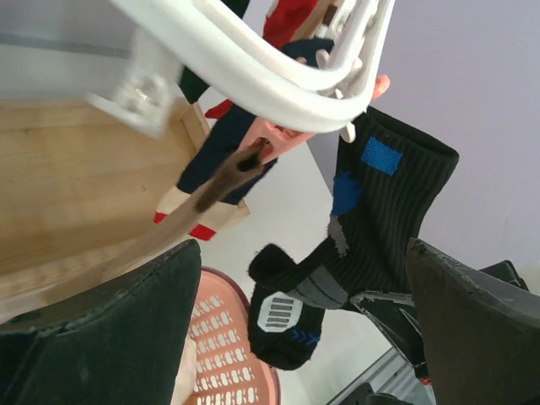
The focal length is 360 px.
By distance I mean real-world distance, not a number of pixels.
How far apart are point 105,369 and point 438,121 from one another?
29.64 inches

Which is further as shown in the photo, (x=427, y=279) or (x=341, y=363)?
(x=341, y=363)

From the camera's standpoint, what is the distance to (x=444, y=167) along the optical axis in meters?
0.21

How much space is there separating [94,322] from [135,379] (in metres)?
0.03

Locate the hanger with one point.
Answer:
[284, 84]

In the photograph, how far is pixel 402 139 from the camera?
0.21m

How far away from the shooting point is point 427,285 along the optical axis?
0.12 metres

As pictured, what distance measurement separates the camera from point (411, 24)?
2.334ft

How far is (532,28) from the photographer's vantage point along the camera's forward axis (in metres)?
0.56

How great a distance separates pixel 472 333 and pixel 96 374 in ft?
0.28

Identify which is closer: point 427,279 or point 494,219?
point 427,279

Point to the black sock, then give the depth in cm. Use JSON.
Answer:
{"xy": [386, 211], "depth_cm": 23.4}

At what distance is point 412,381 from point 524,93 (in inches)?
24.18

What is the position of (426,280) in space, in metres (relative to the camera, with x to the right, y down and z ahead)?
(0.053, 0.027, 0.118)

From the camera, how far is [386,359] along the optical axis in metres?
0.73

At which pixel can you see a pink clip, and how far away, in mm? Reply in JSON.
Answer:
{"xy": [284, 143], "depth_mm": 170}

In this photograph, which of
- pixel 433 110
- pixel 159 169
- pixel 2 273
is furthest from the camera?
pixel 433 110

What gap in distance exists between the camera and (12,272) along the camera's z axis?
462 mm

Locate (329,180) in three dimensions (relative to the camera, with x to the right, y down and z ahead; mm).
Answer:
(148, -53, 883)

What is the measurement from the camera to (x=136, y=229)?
1.855 feet
